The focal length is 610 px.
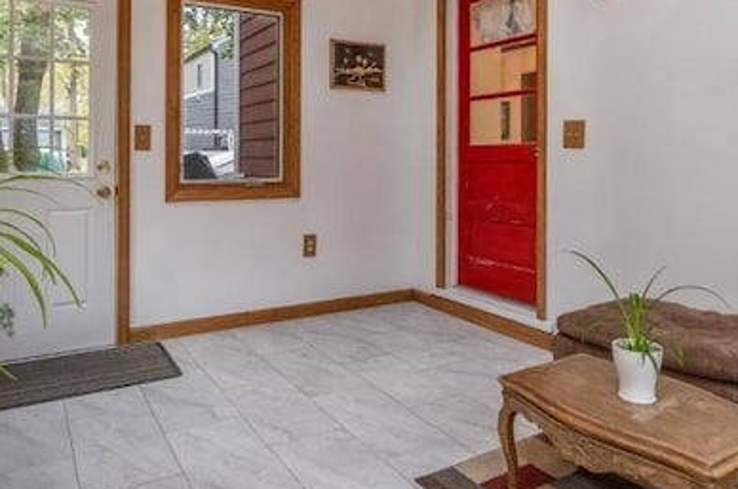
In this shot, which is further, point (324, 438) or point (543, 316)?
point (543, 316)

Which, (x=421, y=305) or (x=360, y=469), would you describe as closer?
(x=360, y=469)

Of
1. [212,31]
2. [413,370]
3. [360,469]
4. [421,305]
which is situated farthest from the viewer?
[421,305]

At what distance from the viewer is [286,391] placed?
2779 millimetres

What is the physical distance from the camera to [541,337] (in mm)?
3333

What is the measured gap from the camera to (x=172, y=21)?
3348 mm

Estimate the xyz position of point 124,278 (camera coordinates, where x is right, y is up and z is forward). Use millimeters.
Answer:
(-1322, -175, 3375)

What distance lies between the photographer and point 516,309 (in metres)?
3.58

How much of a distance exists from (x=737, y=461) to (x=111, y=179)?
9.93 feet

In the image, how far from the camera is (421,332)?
12.0ft

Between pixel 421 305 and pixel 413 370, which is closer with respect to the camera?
pixel 413 370

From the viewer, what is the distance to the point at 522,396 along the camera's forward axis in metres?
1.76

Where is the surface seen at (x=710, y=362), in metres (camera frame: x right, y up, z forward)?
(1.08, -0.37, 1.97)

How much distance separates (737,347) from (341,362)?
69.3 inches

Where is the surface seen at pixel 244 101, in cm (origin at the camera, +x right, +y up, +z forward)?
(-79, 90, 381)

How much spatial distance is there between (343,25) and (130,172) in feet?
5.40

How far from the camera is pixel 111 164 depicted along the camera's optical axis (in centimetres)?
329

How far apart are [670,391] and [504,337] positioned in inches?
72.8

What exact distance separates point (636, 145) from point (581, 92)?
42 cm

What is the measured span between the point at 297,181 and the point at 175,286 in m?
0.96

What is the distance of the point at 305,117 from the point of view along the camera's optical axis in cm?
385

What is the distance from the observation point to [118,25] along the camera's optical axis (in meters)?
3.22

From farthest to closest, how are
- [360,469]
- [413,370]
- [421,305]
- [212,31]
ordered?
[421,305] → [212,31] → [413,370] → [360,469]
